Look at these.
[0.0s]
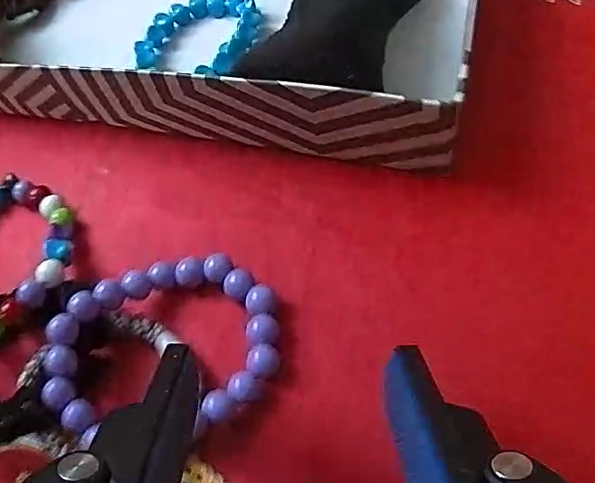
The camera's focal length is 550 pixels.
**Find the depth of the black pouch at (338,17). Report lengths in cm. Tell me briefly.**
17.7 centimeters.

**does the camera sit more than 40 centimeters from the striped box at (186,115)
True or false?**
false

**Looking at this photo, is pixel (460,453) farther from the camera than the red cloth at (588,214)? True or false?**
false

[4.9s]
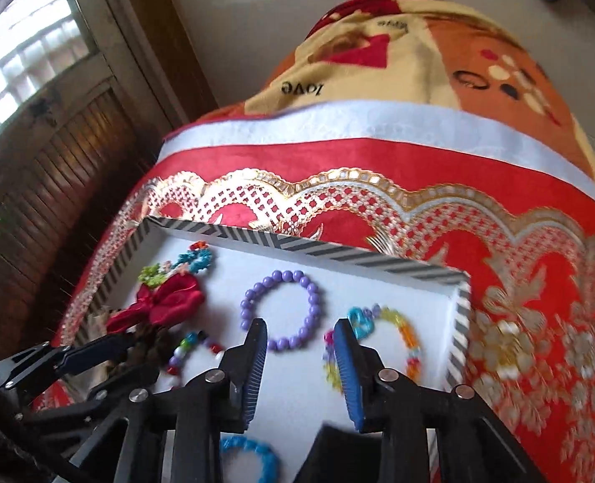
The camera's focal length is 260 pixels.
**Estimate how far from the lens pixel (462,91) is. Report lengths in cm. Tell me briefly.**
About 21.3 centimeters from the camera.

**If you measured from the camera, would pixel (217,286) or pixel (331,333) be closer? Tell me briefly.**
Pixel (331,333) is closer to the camera.

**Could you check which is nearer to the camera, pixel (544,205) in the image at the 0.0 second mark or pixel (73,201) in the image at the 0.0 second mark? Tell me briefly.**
Pixel (544,205) in the image at the 0.0 second mark, I think.

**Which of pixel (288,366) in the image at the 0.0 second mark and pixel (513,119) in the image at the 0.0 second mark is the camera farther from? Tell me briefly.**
Farther: pixel (513,119) in the image at the 0.0 second mark

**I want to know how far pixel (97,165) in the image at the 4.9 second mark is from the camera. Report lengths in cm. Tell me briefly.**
Depth: 40.1 centimeters.

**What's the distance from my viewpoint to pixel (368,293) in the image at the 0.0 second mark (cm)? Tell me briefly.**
16.3 centimeters.

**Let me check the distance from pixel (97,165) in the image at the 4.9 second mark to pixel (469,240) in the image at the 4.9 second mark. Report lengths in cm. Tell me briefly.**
Approximately 62.3 centimeters.

